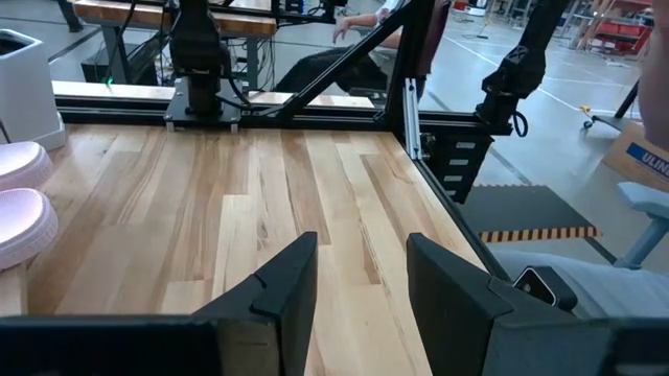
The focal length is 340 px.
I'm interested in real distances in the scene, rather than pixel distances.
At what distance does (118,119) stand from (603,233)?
2.50 metres

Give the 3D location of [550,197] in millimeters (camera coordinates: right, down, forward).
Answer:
(1436, 45, 2262)

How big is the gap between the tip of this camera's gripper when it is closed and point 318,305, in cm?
25.5

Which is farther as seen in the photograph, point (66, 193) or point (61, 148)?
point (61, 148)

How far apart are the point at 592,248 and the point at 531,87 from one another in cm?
172.6

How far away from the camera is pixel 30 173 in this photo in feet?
1.11

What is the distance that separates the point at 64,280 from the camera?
0.33 metres

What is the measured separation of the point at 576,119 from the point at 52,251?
4.49 meters

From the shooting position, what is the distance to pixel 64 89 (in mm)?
645

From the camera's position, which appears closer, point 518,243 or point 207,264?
point 207,264

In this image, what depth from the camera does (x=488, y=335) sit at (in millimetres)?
60

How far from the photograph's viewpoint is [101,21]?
1371 millimetres

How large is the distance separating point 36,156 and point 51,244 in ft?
0.32

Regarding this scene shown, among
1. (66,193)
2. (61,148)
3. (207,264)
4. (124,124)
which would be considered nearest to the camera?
(207,264)

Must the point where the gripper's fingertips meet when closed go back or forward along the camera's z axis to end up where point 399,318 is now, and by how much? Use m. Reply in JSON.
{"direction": "forward", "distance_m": 0.235}

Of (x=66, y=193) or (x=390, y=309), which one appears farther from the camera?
(x=66, y=193)

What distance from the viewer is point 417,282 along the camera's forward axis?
9.3 cm

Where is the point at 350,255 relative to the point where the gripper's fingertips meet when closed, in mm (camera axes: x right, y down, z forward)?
(7, 58, 298)

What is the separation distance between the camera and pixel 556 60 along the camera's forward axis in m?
5.34

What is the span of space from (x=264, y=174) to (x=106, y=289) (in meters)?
0.26

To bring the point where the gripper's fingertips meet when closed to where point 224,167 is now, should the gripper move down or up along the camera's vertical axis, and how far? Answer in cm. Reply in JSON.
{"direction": "up", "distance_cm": 5.6}

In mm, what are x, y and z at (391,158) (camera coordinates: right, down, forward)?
(99, -60, 618)

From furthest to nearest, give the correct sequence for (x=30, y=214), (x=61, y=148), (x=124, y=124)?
(x=124, y=124)
(x=61, y=148)
(x=30, y=214)

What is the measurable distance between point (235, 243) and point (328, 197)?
0.503 feet

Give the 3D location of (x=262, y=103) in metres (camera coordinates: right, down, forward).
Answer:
(-0.145, -0.172, 0.665)

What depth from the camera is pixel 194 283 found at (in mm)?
347

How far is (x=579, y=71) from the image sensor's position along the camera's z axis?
17.497ft
